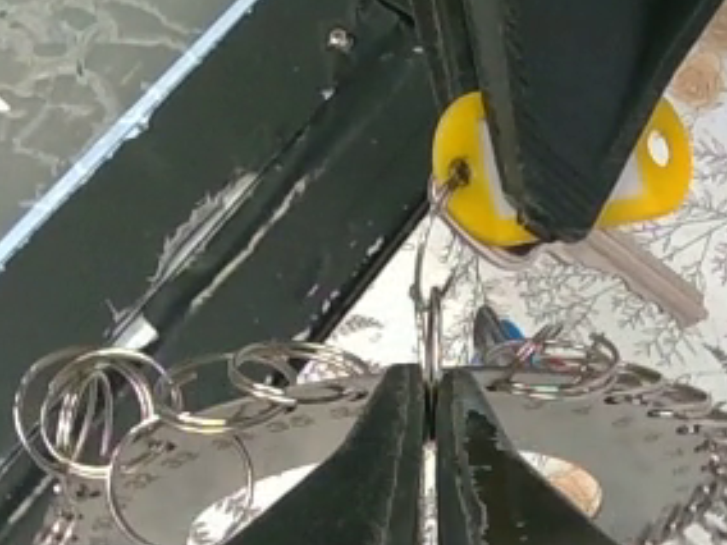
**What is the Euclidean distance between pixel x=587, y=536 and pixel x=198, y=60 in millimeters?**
approximately 410 mm

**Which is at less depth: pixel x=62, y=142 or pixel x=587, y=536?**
pixel x=587, y=536

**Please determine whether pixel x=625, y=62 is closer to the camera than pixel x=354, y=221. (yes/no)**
yes

